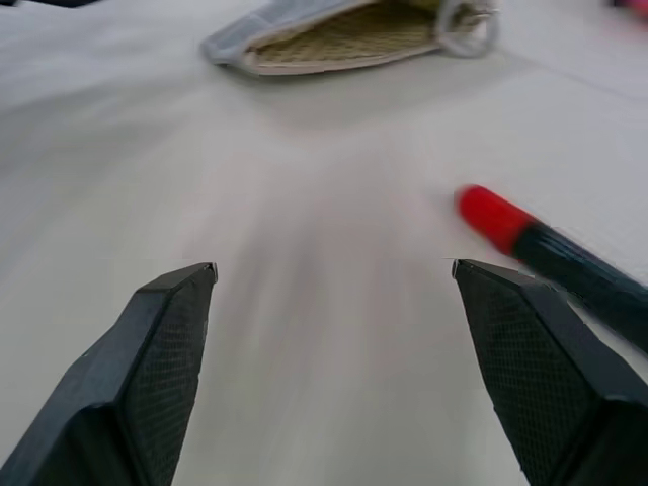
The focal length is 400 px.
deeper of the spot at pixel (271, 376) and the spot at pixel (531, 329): the spot at pixel (271, 376)
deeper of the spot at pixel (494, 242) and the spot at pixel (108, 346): the spot at pixel (494, 242)
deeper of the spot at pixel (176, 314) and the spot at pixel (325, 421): the spot at pixel (325, 421)
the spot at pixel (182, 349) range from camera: 7.7 centimeters
